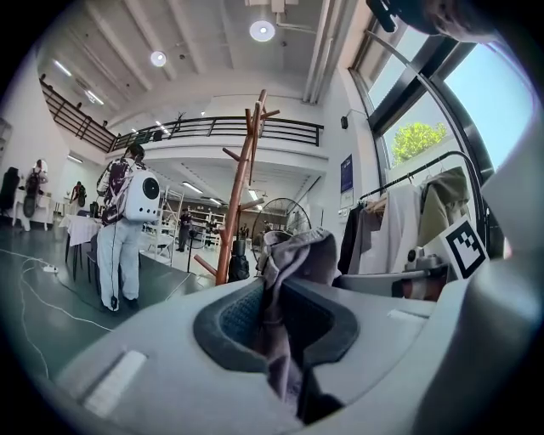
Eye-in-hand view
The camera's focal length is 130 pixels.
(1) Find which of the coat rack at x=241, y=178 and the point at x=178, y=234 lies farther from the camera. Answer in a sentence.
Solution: The point at x=178, y=234 is further.
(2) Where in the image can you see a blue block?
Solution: I can't tell, because I don't see any blue block.
